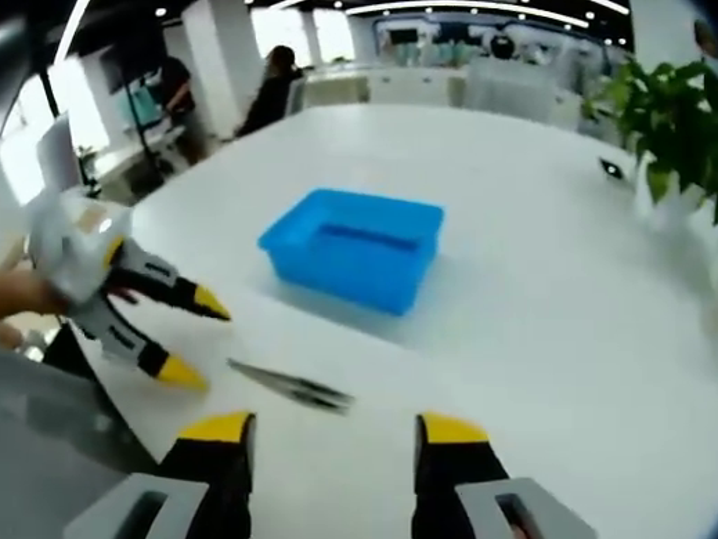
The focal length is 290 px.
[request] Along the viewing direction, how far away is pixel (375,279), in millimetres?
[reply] 251 millimetres
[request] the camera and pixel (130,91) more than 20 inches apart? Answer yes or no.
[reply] yes
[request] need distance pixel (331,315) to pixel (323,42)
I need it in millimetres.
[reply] 6265 millimetres
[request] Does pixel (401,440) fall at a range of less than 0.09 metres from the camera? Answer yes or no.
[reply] no
